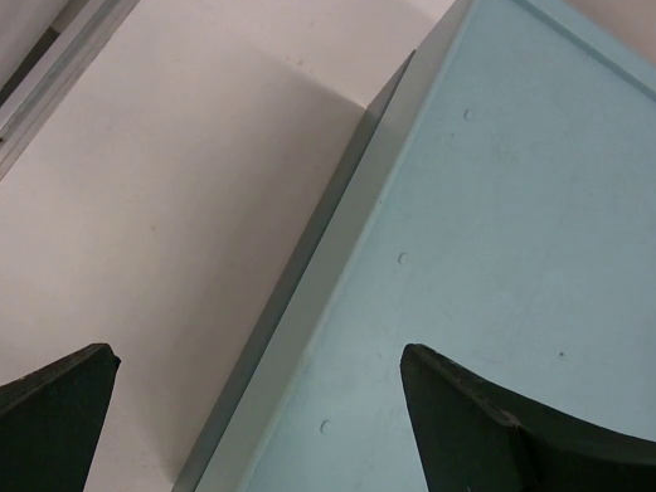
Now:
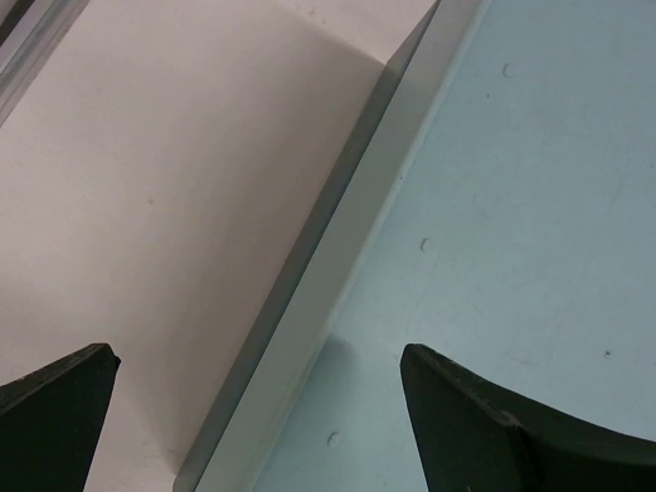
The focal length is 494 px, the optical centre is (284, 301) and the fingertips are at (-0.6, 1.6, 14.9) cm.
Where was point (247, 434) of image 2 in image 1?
[248, 429]
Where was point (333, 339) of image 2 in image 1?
[324, 340]
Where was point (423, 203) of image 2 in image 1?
[400, 223]
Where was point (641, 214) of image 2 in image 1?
[584, 235]
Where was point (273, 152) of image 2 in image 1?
[266, 185]
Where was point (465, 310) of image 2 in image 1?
[437, 315]
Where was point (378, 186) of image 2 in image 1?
[361, 210]
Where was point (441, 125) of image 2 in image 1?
[413, 158]
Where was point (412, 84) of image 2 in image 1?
[388, 126]
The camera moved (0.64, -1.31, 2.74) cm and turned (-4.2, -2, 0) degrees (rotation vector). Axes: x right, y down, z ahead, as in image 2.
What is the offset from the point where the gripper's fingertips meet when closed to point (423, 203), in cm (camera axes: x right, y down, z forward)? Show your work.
Same point in image 1: (400, 223)
Lens distortion: small
Corrected for the turn = (400, 223) rotated by (4.2, 2, 0) degrees = (420, 185)
Shift in y = 185 - 203 = -18 px
Pixels from centre = 185 - 301 = -116 px
Depth = (focal length × move down - pixels from centre × move ahead) / shift = (494 × (-1.31) - (-116) × 2.74) / (-18) = (-647.14 - (-317.84)) / (-18) = -329.3 / (-18) = 18.3 cm
Right of the camera = (x - centre x) × depth / focal length = (423 - 284) × 18.3 / 494 = 5.1 cm
Down from the camera = (y - centre y) × depth / focal length = (203 - 301) × 18.3 / 494 = -3.6 cm
Offset = (right, down, depth) - fingertips = (5.1, -3.6, 18.3) - (-0.6, 1.6, 14.9) = (5.7, -5.2, 3.4) cm
Would closing now pinch that exact spot? no
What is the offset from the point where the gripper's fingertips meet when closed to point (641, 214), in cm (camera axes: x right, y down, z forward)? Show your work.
Same point in image 1: (584, 235)
Lens distortion: small
Corrected for the turn = (584, 235) rotated by (4.2, 2, 0) degrees = (612, 196)
Shift in x = 612 - 641 = -29 px
Pixels from centre = 612 - 284 = 328 px
Depth = (focal length × move right - pixels from centre × move ahead) / shift = (494 × 0.64 - 328 × 2.74) / (-29) = (316.16 - 898.72) / (-29) = -582.56 / (-29) = 20.1 cm
Right of the camera ≈ 14.7 cm
Down from the camera ≈ -3.6 cm
Offset = (right, down, depth) - fingertips = (14.7, -3.6, 20.1) - (-0.6, 1.6, 14.9) = (15.3, -5.2, 5.2) cm
Would closing now pinch that exact spot? no
